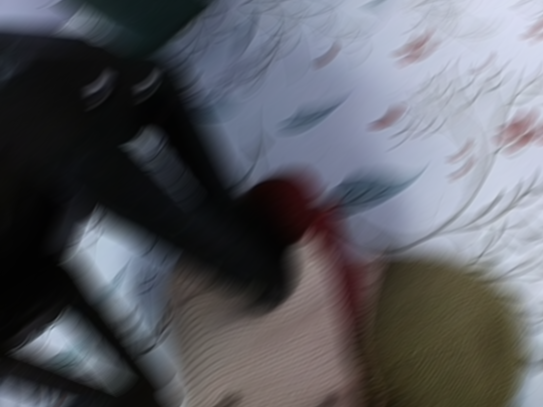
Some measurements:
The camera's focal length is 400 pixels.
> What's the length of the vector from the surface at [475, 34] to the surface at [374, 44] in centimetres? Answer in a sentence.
The segment joining the surface at [475, 34] and the surface at [374, 44] has a length of 5 cm.
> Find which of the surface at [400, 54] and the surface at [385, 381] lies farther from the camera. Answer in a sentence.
Between the surface at [400, 54] and the surface at [385, 381], the object deeper in the scene is the surface at [400, 54].
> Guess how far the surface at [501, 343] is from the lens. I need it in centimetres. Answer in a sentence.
The surface at [501, 343] appears at a camera distance of 9 cm.
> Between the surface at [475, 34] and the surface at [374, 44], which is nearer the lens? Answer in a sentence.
Comparing the surface at [374, 44] and the surface at [475, 34], the smaller distance from the camera belongs to the surface at [475, 34].
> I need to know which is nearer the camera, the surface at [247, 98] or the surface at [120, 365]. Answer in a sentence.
Between the surface at [247, 98] and the surface at [120, 365], the lens is nearest to the surface at [120, 365].
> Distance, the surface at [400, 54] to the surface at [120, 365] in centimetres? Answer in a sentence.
The distance separating the surface at [400, 54] and the surface at [120, 365] is roughly 16 cm.
